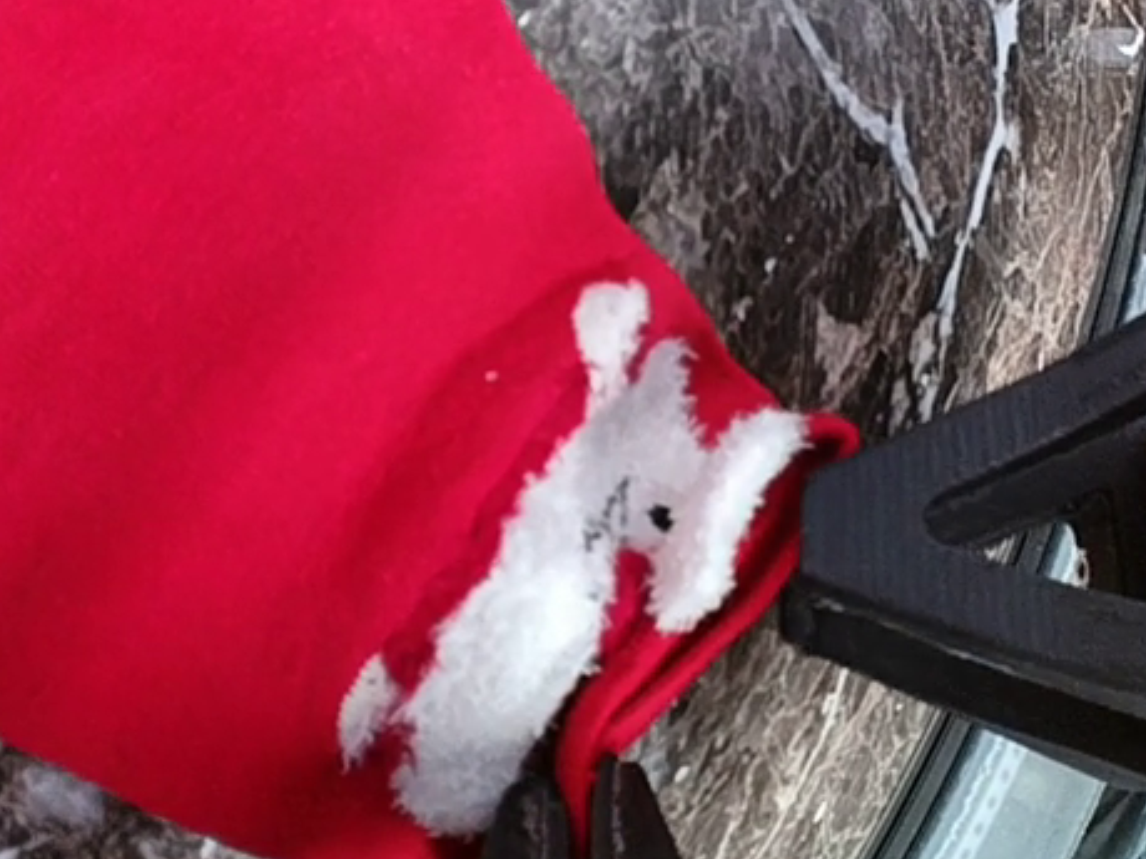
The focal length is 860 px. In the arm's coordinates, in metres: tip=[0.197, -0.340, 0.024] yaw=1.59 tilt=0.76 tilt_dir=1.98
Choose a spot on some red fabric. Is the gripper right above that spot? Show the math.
Red fabric: at (200, 225)
Where the gripper would land: (523, 756)
Offset right in the image ≈ -0.034 m
Offset up in the image ≈ 0.065 m
Image right, in the arm's axes = (cos(yaw), sin(yaw)) = (cos(1.59), sin(1.59)) = (-0.019, 1.000)
Image up, in the arm's axes = (-sin(yaw), cos(yaw)) = (-1.000, -0.019)
Move = offset right × image right + offset up × image up = -0.034 × (-0.019, 1.000) + 0.065 × (-1.000, -0.019) = (-0.064, -0.035) m
Goal = tip + move = (0.197, -0.340) + (-0.064, -0.035) = (0.133, -0.375) m
Length of the move = √((-0.064)² + (-0.035)²) = 0.073 m
Lined up (within 0.02 m)? 0.073 ≥ 0.02, so no
